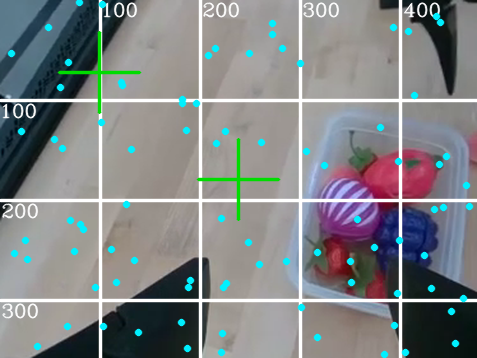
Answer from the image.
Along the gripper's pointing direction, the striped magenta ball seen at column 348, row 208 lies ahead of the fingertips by 20.9 cm.
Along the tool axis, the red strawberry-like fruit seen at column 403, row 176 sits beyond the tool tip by 23.2 cm.
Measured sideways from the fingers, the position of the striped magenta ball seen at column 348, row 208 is 5.6 cm right.
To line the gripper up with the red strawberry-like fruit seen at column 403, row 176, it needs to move 10.5 cm right.
